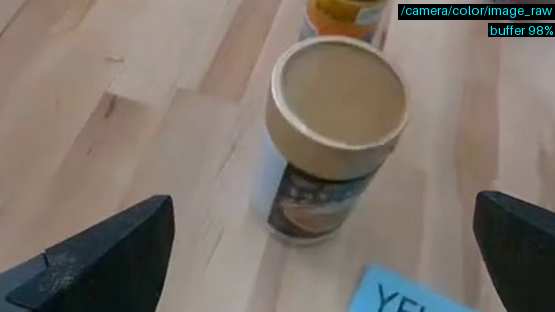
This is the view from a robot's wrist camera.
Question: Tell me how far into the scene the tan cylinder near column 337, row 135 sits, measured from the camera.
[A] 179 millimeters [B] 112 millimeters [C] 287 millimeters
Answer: A

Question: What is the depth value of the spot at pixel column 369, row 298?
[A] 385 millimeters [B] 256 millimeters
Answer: B

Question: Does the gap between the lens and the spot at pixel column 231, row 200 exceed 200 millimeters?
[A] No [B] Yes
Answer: B

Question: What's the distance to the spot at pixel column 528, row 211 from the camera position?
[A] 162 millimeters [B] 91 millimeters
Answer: B

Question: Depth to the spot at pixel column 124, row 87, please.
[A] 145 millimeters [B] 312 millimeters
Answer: B

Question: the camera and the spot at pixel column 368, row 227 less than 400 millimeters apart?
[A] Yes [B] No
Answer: A

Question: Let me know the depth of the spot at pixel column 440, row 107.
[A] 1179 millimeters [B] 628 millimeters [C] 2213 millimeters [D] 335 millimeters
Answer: D

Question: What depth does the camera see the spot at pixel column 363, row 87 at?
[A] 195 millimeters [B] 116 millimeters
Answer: A

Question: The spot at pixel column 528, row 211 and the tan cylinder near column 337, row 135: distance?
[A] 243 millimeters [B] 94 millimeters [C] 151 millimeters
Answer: B

